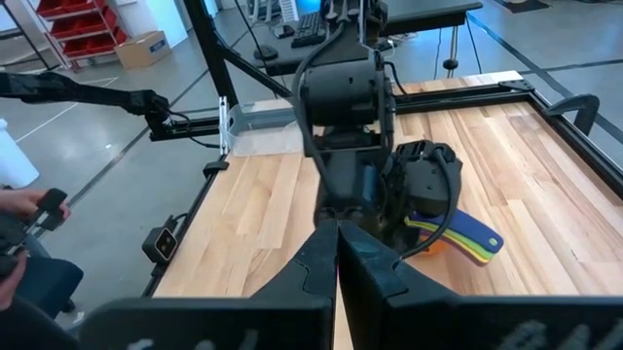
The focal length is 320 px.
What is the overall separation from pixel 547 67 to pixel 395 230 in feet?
11.513

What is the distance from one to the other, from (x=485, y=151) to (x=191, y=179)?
2.077m

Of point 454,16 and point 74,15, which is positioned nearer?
point 454,16

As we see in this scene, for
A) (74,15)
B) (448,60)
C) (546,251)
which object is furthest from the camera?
(74,15)

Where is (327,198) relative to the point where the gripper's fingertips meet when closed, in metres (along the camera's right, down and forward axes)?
(0.005, -0.001, 0.157)

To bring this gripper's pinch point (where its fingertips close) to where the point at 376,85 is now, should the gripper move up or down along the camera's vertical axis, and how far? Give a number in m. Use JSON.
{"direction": "up", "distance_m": 0.098}

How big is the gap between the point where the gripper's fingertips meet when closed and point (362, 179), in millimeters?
166

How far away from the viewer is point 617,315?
0.116 feet

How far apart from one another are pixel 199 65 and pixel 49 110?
205.3 centimetres

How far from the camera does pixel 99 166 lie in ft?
8.891

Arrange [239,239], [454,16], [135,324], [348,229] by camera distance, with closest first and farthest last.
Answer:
[135,324], [348,229], [239,239], [454,16]

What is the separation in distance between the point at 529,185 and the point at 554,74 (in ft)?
9.970

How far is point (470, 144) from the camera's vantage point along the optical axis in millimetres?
655

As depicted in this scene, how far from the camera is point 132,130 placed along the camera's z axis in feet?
10.508

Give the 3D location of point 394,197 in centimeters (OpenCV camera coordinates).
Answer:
(9.2, 2.1, 33.6)

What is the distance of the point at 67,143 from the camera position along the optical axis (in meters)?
3.216

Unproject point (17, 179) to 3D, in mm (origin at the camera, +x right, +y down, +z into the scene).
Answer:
(-2445, 13, 2625)

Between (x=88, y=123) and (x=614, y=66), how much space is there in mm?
5218

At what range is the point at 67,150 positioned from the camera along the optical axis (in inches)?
121.62

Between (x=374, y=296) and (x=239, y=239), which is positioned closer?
(x=374, y=296)

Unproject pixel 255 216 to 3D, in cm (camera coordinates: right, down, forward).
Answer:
(-10.0, 7.3, 59.6)

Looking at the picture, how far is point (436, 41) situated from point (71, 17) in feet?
18.095

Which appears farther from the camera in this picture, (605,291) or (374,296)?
(605,291)

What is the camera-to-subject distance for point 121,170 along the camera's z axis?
2599 mm

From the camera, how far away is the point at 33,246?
127.1cm

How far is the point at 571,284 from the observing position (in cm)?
39.4

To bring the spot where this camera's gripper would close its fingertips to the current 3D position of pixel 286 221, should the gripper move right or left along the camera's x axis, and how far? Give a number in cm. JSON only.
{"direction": "left", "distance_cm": 5.0}
